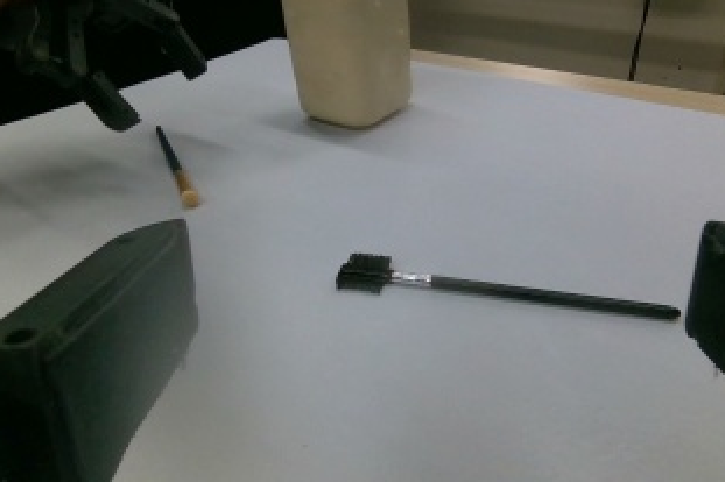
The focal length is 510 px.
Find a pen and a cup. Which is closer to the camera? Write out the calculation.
Pen: at (189, 196), depth ≈ 34.2 cm
Cup: at (348, 26), depth ≈ 37.9 cm
Compare the depths: 34.2 < 37.9
Answer: pen
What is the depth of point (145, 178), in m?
0.385
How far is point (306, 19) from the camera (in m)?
0.393
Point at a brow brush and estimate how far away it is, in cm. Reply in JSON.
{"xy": [364, 275], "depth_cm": 26.5}
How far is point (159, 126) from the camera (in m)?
0.451
